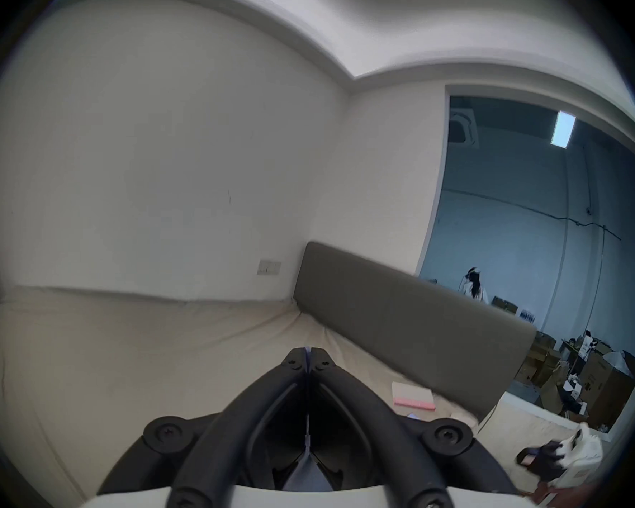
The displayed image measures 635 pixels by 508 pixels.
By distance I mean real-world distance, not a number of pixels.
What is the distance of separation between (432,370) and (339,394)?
978 millimetres

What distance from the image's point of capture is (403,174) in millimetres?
1069

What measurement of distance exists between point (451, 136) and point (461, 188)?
6.684 feet

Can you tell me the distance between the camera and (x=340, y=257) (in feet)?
4.060

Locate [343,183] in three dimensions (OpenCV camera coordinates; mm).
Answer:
(183, -494, 1374)

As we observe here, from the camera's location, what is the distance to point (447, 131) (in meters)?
0.945

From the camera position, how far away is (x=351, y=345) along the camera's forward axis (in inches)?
42.29

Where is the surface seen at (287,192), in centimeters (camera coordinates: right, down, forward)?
(-19.6, -40.6, 130.0)

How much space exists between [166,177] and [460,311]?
1.500m

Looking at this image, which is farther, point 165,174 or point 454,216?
point 454,216

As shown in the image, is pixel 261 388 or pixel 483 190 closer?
pixel 261 388

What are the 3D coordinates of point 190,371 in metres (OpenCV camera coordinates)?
(-0.436, 0.401, 0.533)

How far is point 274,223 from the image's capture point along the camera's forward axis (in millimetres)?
1295

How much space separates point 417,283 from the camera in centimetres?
88.5

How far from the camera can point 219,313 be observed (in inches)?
39.52

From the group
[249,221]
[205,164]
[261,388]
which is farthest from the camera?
[249,221]

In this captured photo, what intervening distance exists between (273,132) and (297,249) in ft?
2.721

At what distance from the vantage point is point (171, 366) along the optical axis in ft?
1.671

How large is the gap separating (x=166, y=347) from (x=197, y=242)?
1.928 feet

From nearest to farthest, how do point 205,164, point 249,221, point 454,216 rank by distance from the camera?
point 205,164, point 249,221, point 454,216

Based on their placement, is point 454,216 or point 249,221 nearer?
point 249,221

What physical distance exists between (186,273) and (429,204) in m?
1.362

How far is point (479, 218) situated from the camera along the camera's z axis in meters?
3.907
